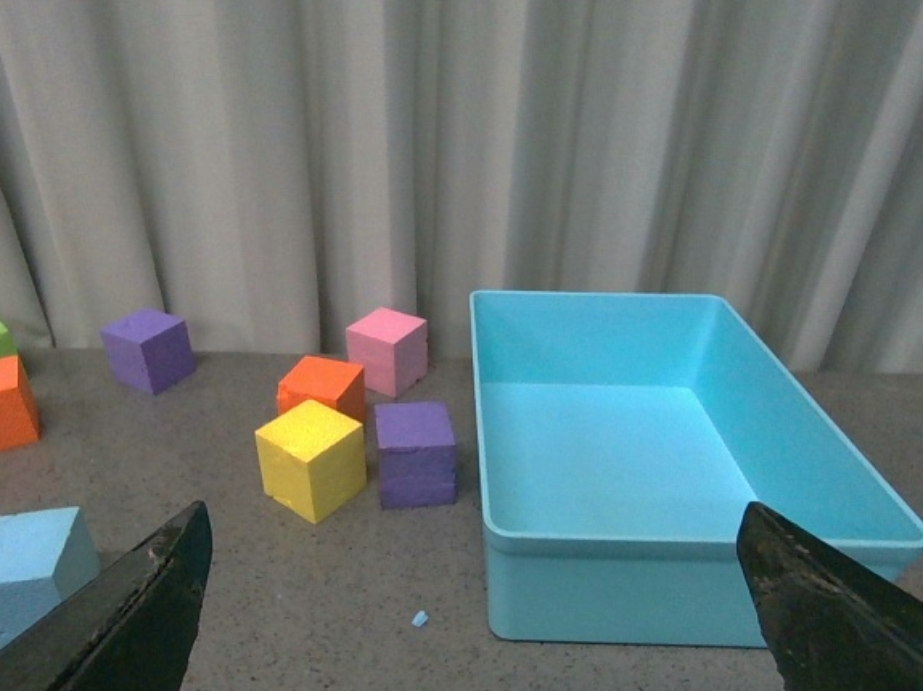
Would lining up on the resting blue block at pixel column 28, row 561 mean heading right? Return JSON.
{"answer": false}
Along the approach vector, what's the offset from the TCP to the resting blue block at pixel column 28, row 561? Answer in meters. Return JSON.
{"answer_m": 0.191}
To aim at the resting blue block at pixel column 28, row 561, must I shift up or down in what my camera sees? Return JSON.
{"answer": "down"}
